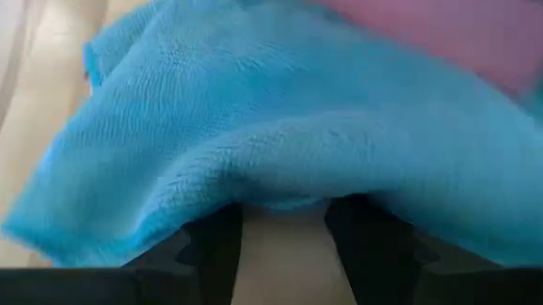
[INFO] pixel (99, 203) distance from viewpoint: 10.1 cm.
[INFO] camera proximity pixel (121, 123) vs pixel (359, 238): Pixel (359, 238).
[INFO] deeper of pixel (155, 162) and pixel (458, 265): Pixel (155, 162).
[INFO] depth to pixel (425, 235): 7.2 cm.
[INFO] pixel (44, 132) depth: 13.2 cm.
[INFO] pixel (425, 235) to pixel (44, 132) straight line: 15.2 cm.
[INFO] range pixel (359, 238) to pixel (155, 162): 6.8 cm.
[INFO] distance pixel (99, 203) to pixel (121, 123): 2.8 cm.
